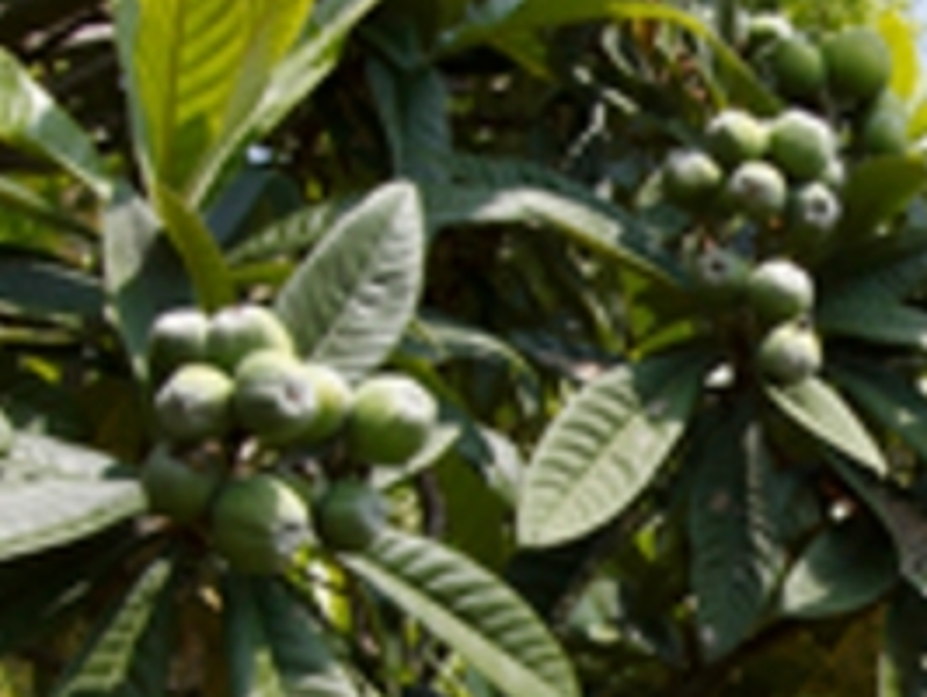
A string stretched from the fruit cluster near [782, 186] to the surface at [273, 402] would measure 0.3 m.
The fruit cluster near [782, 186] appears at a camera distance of 1.4 m.
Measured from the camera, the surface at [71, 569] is 1.3 m away.
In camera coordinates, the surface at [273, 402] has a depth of 1.3 m.
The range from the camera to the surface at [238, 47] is 1.3 m.
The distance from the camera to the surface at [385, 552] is 1.3 m.
